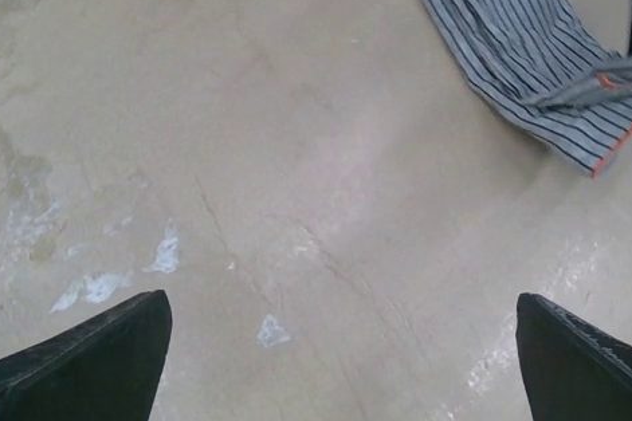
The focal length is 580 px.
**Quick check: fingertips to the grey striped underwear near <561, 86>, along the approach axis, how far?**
19.3 cm

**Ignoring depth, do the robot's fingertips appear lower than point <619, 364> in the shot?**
no

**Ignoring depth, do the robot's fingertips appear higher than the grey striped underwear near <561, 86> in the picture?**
no

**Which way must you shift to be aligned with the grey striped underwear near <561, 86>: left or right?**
right

